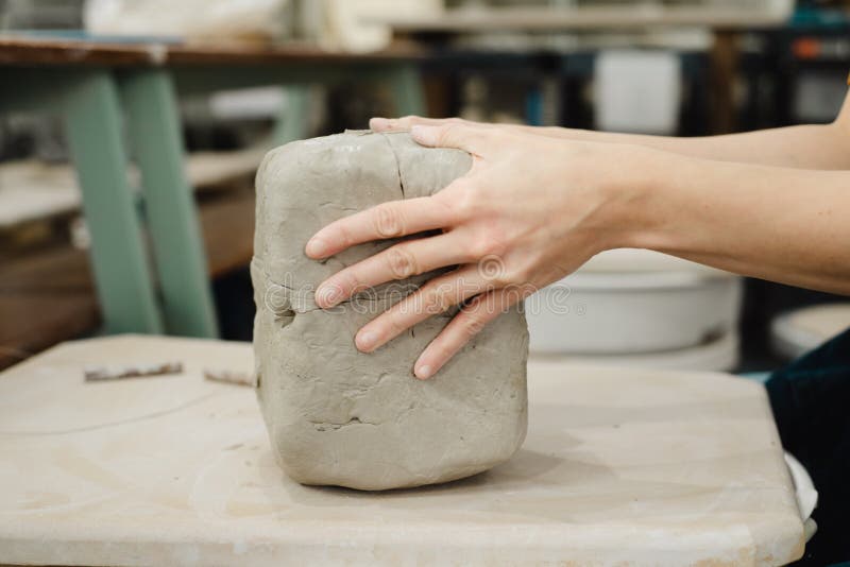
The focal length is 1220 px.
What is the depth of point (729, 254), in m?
0.67
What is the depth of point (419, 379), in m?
0.70
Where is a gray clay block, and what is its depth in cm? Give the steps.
Location: (318, 345)
Endpoints: (302, 141), (423, 482)
Size in pixels = sqrt((423 - 302)**2 + (482 - 141)**2) = 362 px
True size ~ 20.5 cm
Distance = focal length * true size / size in pixels = 1220 * 20.5 / 362 = 69.1 cm
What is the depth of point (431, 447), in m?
0.70
